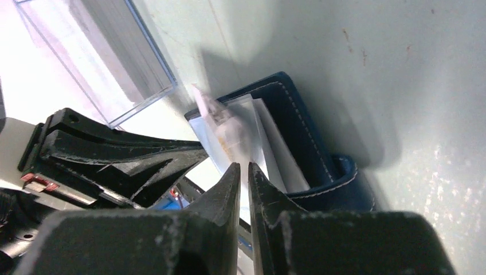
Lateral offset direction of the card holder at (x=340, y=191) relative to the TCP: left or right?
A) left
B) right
B

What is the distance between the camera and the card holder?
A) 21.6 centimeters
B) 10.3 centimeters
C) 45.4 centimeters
B

